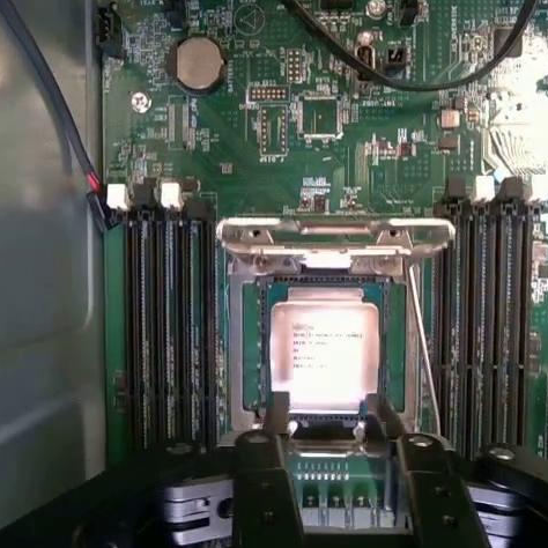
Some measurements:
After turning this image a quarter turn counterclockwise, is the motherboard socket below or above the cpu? below
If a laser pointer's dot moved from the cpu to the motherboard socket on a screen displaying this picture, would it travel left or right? left
